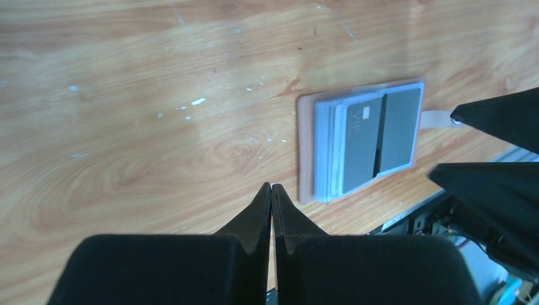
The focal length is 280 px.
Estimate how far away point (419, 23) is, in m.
0.264
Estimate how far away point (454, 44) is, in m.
0.300
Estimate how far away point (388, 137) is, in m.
0.282
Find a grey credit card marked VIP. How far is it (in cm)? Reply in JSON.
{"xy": [363, 111], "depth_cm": 24.4}
